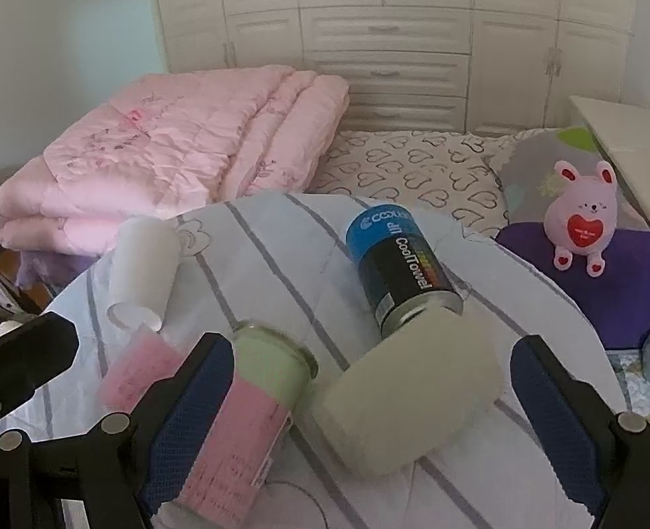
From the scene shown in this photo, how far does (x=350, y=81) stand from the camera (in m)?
1.808

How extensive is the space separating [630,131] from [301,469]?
1.427m

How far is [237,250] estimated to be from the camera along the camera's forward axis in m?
0.413

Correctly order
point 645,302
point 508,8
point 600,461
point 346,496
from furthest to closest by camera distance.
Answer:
point 508,8, point 645,302, point 346,496, point 600,461

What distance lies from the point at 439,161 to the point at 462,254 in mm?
1032

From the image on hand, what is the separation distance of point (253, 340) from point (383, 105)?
71.71 inches

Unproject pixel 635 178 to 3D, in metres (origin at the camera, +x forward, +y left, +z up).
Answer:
(0.847, -0.828, 0.218)

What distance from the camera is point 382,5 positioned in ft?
5.013

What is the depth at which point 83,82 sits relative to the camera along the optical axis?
2246 mm

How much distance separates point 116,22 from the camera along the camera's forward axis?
2300 millimetres

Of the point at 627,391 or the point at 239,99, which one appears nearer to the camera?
the point at 627,391

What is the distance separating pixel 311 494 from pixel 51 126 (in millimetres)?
2797

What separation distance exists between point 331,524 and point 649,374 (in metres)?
0.619

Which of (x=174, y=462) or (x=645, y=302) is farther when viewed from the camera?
(x=645, y=302)

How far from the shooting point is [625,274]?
524 mm

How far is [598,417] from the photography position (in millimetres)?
69

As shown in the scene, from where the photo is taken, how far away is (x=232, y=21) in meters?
1.718

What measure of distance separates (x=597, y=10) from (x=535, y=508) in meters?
1.945

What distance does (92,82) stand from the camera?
230.8cm

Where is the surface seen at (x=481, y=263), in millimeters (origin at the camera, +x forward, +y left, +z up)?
(364, -146, 0)

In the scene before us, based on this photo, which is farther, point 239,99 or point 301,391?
point 239,99

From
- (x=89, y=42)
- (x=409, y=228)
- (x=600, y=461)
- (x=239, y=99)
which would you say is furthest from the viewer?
(x=89, y=42)

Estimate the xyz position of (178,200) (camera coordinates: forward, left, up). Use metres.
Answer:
(0.844, 0.321, 0.133)
